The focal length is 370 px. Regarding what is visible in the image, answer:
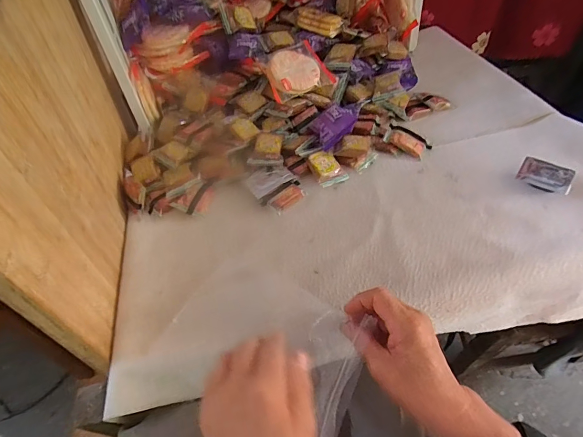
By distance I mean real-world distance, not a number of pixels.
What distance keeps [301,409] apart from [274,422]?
0.024 meters

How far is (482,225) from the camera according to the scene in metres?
0.460

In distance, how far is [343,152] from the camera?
0.528 m

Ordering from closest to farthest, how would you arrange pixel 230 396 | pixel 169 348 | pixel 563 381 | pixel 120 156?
pixel 230 396 < pixel 169 348 < pixel 120 156 < pixel 563 381

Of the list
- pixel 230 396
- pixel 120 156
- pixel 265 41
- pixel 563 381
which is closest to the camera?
pixel 230 396

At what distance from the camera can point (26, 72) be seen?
0.331 metres

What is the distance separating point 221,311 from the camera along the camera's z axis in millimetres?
407

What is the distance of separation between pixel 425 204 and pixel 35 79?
456 mm

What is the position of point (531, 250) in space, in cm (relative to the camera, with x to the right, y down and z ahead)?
(27.9, 3.7, 42.7)

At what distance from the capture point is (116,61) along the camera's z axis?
51.4 centimetres

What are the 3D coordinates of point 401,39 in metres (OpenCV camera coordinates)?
(0.191, -0.311, 0.637)

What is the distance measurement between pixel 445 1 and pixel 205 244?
2.525 ft

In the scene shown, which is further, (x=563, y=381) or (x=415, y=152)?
(x=563, y=381)

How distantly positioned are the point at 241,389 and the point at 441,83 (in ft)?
2.010

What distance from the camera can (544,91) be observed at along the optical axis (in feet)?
3.289

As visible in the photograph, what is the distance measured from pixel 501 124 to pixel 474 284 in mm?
304

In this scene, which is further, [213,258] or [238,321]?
[213,258]

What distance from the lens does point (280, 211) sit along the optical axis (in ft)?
1.609

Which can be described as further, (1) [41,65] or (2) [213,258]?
(2) [213,258]

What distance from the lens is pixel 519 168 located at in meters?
0.505

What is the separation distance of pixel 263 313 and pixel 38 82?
0.317m

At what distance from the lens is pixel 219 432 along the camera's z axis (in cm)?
27.0

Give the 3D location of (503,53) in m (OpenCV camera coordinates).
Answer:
(0.539, -0.422, 0.936)
